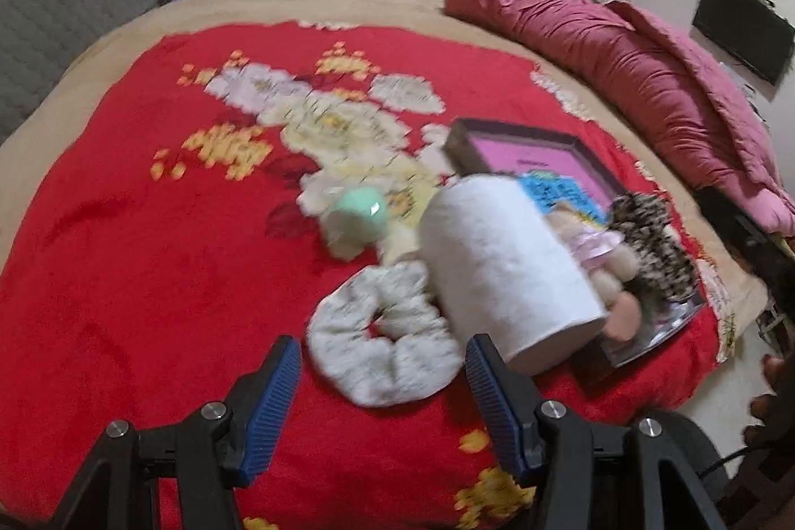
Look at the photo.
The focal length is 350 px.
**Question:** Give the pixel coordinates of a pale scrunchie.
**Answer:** x=385, y=348

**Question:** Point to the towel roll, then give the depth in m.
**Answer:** x=504, y=263, 0.188m

